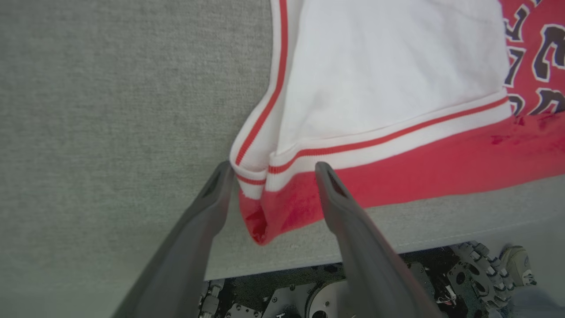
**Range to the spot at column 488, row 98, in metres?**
Estimated at 0.146 m.

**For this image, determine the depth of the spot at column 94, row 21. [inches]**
Roughly 3.7 in.

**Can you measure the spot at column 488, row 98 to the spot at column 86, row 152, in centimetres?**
Estimated: 24.5 cm.

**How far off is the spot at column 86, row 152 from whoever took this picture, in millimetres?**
101 mm or so.

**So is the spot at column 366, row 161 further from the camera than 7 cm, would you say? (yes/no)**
yes

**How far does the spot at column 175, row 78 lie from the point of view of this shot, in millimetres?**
Roughly 103 mm.

